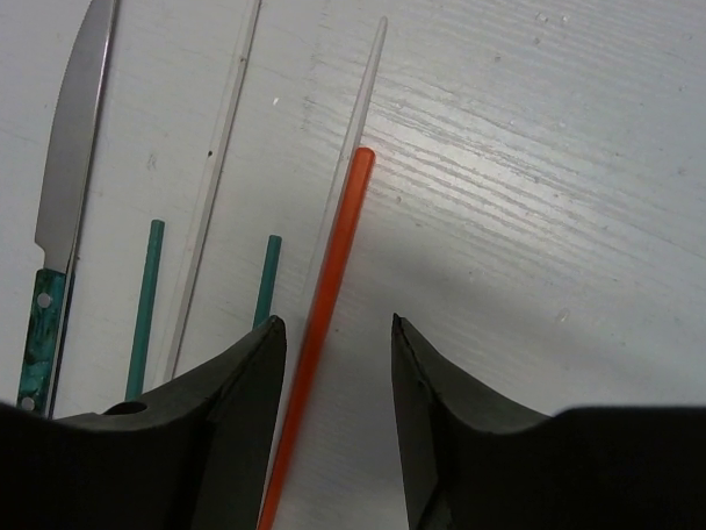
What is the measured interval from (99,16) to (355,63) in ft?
0.333

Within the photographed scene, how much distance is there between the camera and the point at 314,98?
6.62 inches

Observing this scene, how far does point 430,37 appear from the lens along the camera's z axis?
16.1cm

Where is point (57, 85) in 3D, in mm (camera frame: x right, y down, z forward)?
(-117, -71, 181)

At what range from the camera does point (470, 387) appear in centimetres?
8.8

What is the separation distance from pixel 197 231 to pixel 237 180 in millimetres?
25

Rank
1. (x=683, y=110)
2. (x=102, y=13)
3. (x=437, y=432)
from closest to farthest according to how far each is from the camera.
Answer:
1. (x=437, y=432)
2. (x=683, y=110)
3. (x=102, y=13)

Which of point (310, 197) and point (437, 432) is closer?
point (437, 432)

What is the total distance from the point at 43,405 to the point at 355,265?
146 millimetres

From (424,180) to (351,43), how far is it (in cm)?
5.6

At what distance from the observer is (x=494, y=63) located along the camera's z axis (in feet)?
0.522

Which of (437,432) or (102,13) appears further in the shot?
(102,13)

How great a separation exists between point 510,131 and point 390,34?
55 millimetres

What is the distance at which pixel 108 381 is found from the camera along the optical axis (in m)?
0.190

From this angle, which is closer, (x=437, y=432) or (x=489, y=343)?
(x=437, y=432)

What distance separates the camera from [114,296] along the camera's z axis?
18.7 cm

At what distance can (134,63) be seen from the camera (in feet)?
0.577

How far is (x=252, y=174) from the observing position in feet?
0.571

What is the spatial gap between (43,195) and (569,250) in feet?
0.671

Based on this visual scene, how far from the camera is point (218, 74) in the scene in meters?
0.172

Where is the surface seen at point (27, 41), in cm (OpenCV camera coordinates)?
(-12.8, -8.8, 18.1)

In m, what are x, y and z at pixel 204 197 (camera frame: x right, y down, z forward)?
(-0.057, -0.026, 0.175)

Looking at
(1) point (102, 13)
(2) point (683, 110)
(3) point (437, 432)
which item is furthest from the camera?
(1) point (102, 13)
